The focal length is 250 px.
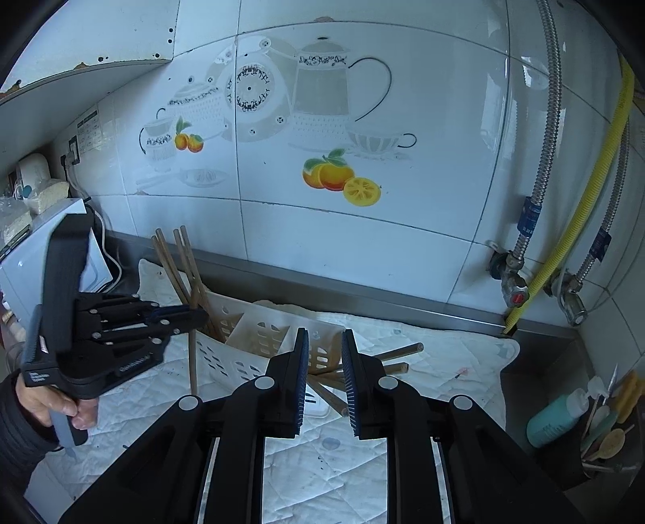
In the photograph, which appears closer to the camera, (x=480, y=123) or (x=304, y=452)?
(x=480, y=123)

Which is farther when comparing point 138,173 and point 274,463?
point 138,173

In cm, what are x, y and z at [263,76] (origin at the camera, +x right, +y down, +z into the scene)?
(-7.1, -24.3, 22.8)

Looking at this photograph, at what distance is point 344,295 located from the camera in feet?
1.196

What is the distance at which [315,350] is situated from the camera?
302 mm

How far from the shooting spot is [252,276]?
1.307ft

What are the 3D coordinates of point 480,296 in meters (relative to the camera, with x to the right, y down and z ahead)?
(0.241, 0.035, 0.321)

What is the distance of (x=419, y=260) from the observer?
0.321m

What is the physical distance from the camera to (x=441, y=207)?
270mm

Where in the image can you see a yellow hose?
[581,210]

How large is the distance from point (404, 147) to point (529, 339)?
36.6 centimetres

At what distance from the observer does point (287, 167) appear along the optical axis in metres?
0.297

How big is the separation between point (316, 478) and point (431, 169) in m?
0.402

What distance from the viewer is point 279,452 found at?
264 mm

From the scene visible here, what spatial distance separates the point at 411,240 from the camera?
308mm

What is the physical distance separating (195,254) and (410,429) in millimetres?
458

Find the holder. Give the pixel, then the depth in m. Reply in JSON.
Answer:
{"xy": [258, 343], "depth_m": 0.312}

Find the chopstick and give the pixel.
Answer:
(192,362)

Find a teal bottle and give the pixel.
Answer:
(556, 419)

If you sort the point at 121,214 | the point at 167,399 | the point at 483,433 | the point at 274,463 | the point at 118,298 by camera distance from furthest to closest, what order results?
the point at 121,214, the point at 167,399, the point at 274,463, the point at 118,298, the point at 483,433

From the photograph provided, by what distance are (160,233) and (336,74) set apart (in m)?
0.268

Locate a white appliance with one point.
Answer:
(28, 266)
